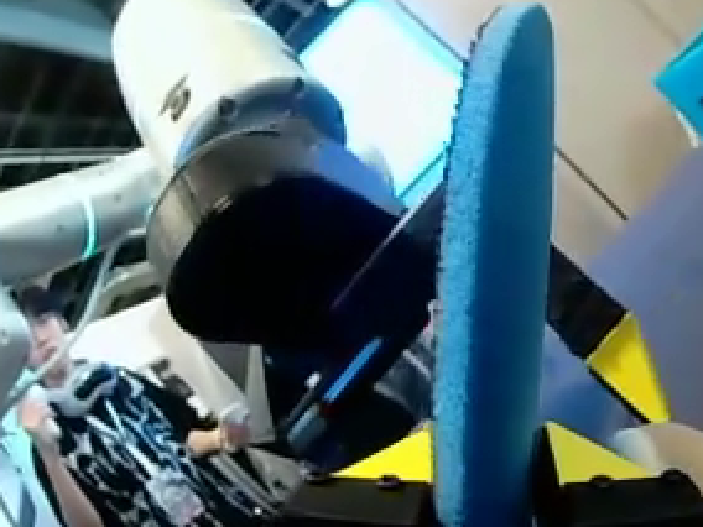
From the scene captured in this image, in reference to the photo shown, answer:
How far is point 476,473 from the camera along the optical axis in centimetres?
8.1

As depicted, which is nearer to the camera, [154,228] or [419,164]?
[154,228]

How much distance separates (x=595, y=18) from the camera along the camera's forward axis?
1627 millimetres

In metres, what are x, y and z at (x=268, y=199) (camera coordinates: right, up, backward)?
(-0.024, 0.018, -0.145)

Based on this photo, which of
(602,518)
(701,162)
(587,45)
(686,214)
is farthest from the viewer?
(587,45)

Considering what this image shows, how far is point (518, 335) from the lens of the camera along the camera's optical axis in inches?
3.17

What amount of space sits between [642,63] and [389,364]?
1.907m

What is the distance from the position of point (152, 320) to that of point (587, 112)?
2.559 m

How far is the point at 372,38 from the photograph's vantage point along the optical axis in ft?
5.751

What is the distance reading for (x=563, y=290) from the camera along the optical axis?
14.9 centimetres

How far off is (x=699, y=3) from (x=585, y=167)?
0.808m

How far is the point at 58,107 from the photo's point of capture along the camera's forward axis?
5.132m

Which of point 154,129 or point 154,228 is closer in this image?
point 154,228

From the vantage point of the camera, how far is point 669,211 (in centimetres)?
57.0

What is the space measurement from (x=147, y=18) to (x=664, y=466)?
32.4 centimetres

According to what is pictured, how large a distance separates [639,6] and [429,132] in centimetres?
94.5

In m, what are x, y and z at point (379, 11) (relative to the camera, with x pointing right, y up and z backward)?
(0.063, 0.903, -1.731)

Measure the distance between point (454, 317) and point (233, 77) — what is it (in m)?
0.184

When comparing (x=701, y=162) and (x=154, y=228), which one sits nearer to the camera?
(x=154, y=228)

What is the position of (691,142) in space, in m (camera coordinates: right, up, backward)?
(1.241, 0.454, -1.594)

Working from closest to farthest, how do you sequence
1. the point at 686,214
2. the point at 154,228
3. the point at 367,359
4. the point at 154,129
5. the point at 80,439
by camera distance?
1. the point at 154,228
2. the point at 367,359
3. the point at 154,129
4. the point at 686,214
5. the point at 80,439

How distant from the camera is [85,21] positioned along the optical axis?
459.8 cm

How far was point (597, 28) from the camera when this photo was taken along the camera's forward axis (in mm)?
1633
